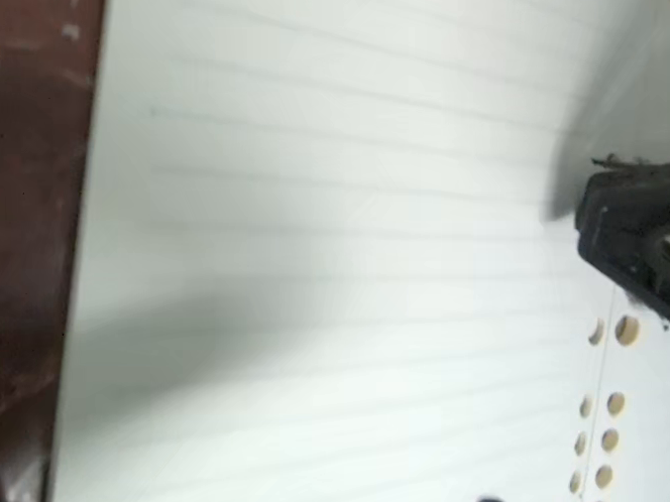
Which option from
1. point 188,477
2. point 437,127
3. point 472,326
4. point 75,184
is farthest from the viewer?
point 472,326

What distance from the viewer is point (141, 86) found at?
96mm

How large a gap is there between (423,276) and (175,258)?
0.059 meters

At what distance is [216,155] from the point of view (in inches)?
4.23

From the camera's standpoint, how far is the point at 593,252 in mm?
162

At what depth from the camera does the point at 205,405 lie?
0.117 metres

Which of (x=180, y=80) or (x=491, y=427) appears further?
(x=491, y=427)

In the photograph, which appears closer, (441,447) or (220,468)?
(220,468)

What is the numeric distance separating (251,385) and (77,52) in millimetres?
62

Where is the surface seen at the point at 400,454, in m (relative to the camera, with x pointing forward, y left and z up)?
(0.154, -0.012, -0.039)

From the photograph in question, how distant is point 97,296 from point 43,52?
1.36 inches

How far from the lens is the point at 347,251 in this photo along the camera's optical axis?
0.430ft

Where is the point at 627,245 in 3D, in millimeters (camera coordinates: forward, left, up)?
(159, -62, 2)

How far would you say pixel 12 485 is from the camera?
9.7 centimetres

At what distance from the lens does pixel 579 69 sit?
16.8 cm

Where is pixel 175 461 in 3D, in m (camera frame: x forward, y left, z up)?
(0.116, 0.027, -0.032)

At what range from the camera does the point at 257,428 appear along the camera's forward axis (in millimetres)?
126

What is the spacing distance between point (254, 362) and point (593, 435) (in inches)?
4.78

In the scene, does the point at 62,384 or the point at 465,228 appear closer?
the point at 62,384

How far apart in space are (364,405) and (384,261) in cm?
2.7

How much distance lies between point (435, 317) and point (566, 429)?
6.5 centimetres

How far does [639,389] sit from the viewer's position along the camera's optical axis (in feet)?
0.717

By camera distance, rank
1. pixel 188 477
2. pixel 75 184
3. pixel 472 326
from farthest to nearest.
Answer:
pixel 472 326
pixel 188 477
pixel 75 184
